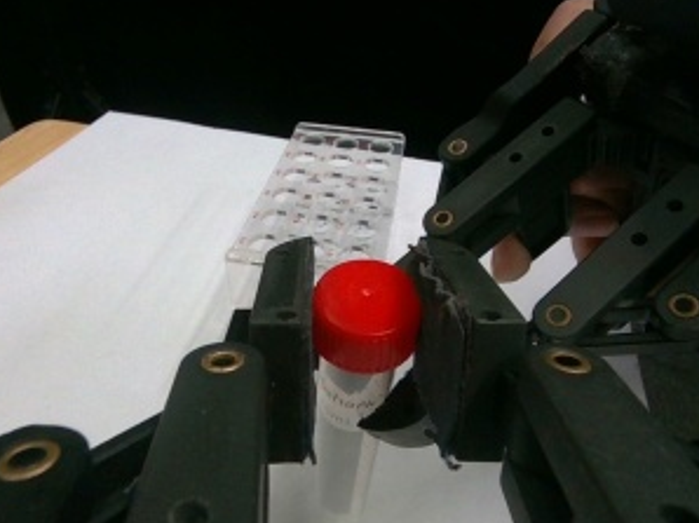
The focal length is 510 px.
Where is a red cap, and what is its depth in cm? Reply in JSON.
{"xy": [367, 303], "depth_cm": 10.1}
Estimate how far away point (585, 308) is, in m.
0.10
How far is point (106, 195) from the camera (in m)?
0.43
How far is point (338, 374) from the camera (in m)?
0.11
